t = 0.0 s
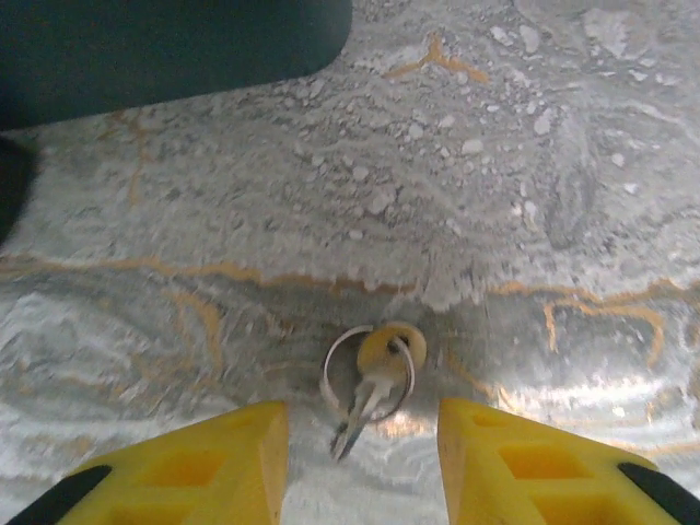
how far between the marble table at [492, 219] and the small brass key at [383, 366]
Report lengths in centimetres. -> about 4.2 cm
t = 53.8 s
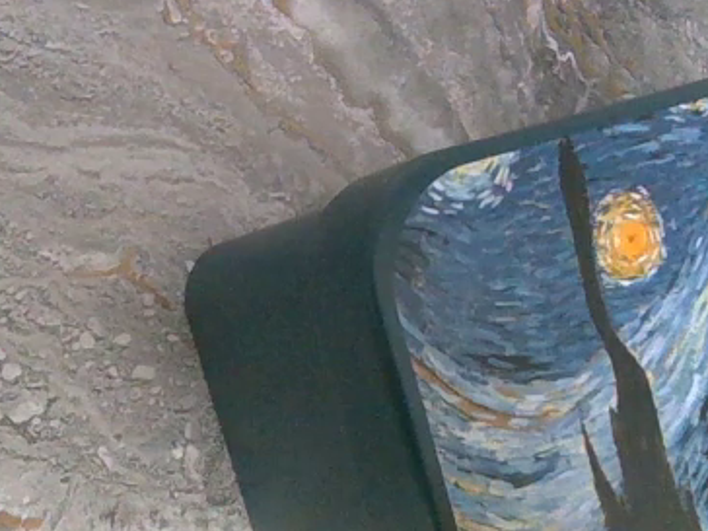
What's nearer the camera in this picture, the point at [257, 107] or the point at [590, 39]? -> the point at [257, 107]
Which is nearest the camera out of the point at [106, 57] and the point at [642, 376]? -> the point at [642, 376]
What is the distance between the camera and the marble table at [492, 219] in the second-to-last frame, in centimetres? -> about 9.5 cm
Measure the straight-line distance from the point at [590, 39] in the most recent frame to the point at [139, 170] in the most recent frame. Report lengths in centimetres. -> about 13.0 cm
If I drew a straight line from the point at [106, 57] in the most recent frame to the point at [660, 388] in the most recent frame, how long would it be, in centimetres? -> about 11.3 cm
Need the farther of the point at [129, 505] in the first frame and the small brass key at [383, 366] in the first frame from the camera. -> the small brass key at [383, 366] in the first frame
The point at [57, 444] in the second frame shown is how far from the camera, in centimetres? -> about 13.4 cm
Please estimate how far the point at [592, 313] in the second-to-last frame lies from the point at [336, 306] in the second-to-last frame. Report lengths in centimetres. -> about 5.9 cm
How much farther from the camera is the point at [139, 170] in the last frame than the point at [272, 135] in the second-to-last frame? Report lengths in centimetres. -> 5.5 cm
